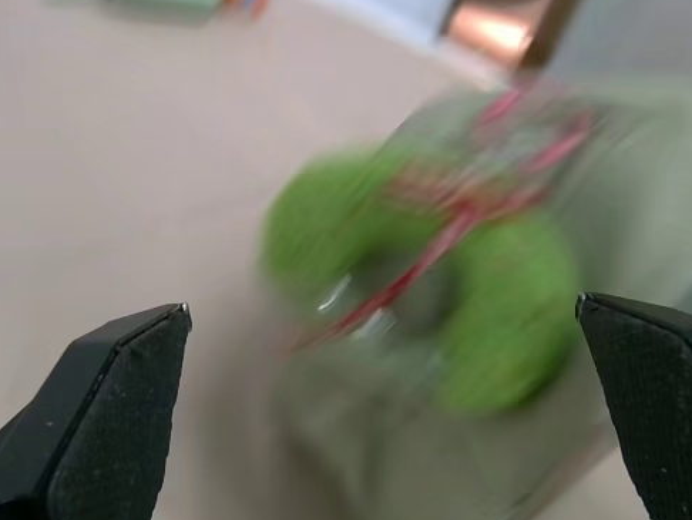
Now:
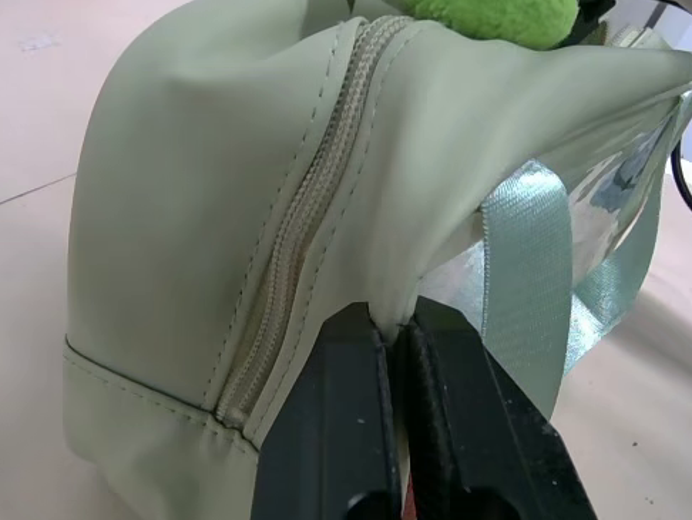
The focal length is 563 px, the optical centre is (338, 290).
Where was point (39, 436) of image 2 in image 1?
[227, 384]
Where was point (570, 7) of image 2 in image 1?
moved
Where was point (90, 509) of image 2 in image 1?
[264, 442]
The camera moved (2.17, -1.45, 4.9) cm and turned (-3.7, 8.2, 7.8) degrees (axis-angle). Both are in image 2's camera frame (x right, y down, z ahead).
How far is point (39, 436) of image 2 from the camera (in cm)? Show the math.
Match in image 1: (227, 384)
Lens distortion: small
Without the rotation = (227, 384) rotated by (3.7, -8.2, -7.8) degrees = (154, 370)
Disparity in x = 154 - 39 = 115 px
Pixels from centre = 154 - 338 = -184 px
Depth = (focal length · move right - pixels from centre · move ahead) / disparity = (563 · 2.17 - (-184) · 4.9) / 115 = (1221.71 - (-901.6)) / 115 = 2123.31 / 115 = 18.5 cm
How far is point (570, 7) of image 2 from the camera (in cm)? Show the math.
Match in image 1: it moved, so can't triangulate
Estimated depth ≈ 12.4 cm
